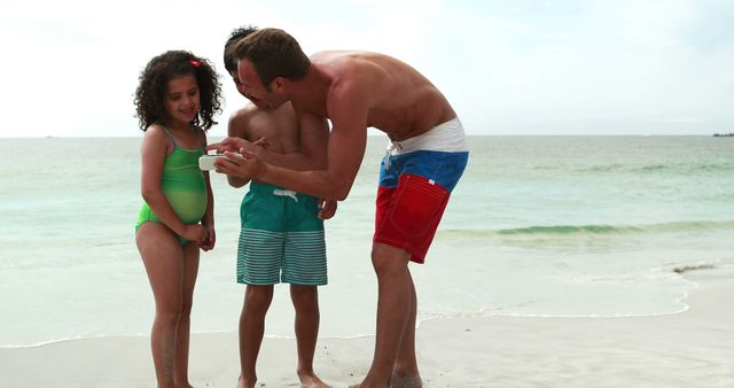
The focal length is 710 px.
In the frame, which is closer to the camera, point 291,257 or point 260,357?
point 291,257

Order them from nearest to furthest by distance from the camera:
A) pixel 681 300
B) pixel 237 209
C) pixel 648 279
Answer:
1. pixel 681 300
2. pixel 648 279
3. pixel 237 209

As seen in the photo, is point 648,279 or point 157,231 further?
point 648,279

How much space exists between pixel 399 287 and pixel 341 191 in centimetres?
56

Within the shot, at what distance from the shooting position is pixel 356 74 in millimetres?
3018

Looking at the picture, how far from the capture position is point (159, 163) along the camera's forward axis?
314 centimetres

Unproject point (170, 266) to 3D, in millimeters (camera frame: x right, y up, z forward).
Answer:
(-876, -325, 3176)

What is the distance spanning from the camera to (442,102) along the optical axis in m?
3.42

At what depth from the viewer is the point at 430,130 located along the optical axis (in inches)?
134

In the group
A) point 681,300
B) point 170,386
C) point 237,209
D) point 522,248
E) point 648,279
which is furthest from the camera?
point 237,209

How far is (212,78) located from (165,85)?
0.25 m

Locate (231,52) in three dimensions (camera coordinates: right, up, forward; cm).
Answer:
(-62, 64, 324)

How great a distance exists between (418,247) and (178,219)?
111 cm

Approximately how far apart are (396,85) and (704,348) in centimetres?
283

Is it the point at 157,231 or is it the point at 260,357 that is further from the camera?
the point at 260,357

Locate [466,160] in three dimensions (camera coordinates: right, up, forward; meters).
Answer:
(0.49, 0.17, 3.52)

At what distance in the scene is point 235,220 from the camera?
1202 cm

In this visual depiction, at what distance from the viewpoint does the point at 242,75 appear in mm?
2990

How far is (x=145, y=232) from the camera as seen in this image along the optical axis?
323 cm

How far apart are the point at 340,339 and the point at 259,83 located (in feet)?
7.50

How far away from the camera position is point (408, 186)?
11.0 ft

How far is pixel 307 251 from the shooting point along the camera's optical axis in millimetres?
3469

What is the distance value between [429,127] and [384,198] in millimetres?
440
